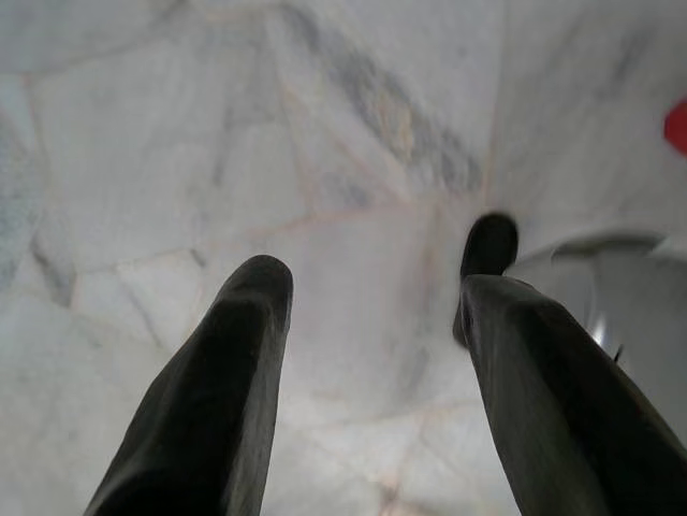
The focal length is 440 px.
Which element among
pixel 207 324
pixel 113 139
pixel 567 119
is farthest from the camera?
pixel 113 139

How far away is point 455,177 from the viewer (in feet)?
2.02

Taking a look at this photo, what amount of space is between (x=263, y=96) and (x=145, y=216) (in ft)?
0.84

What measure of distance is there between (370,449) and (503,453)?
629mm

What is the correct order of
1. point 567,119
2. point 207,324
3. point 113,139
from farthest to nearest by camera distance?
1. point 113,139
2. point 567,119
3. point 207,324

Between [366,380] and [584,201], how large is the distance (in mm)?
402

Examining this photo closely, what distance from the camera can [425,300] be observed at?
0.63 metres

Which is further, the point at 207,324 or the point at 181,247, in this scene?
the point at 181,247

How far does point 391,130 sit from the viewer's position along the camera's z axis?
0.62m

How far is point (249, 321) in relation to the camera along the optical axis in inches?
2.72

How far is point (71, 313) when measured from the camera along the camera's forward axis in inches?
27.05

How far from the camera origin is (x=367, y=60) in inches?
24.33

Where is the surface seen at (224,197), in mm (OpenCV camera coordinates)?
(-181, -87, 651)

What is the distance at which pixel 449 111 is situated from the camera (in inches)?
24.13

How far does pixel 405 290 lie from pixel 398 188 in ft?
0.48

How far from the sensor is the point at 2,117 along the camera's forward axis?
0.69 metres

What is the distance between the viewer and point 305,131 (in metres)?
0.63

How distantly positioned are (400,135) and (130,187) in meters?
0.42

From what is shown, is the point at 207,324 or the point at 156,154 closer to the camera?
the point at 207,324

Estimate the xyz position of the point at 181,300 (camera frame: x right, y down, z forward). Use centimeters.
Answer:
(-25.2, 6.9, 66.8)

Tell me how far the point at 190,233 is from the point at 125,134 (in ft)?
0.60

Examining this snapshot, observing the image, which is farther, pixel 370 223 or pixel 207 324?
pixel 370 223

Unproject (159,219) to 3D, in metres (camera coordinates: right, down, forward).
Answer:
(-0.286, -0.054, 0.665)
